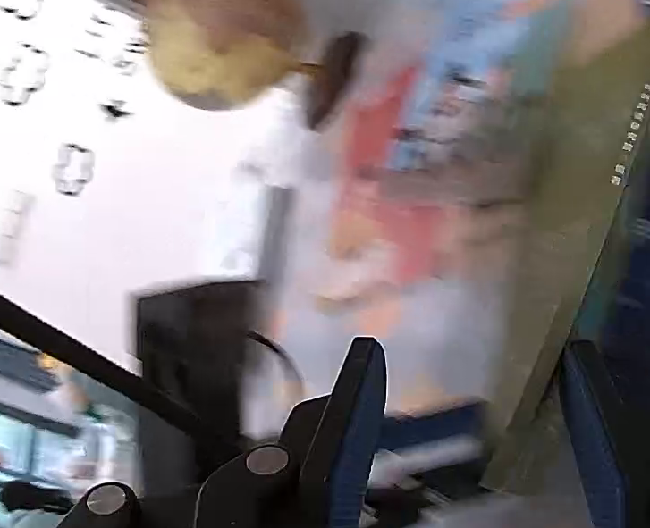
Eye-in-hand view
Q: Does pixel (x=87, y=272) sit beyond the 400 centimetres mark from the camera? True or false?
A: False
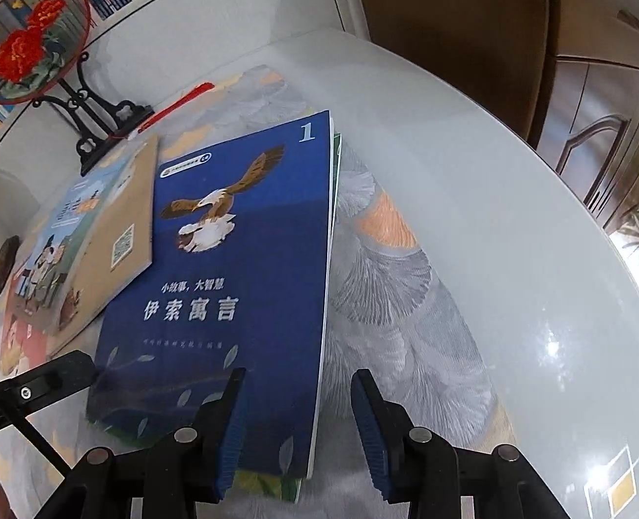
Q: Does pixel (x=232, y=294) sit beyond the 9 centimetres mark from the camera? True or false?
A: True
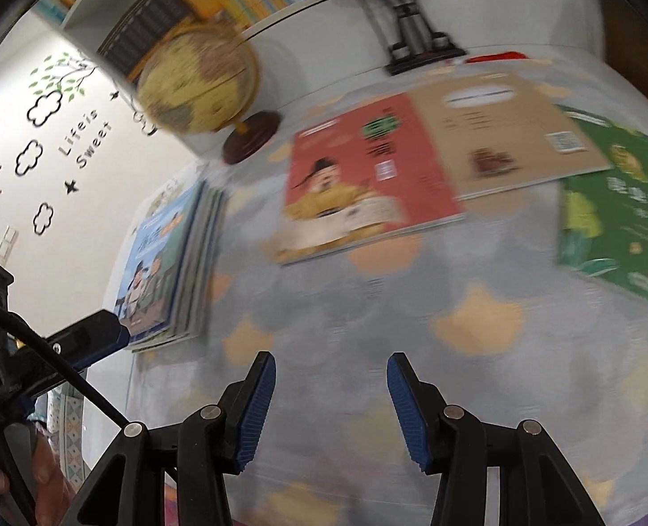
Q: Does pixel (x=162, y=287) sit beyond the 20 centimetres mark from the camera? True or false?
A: True
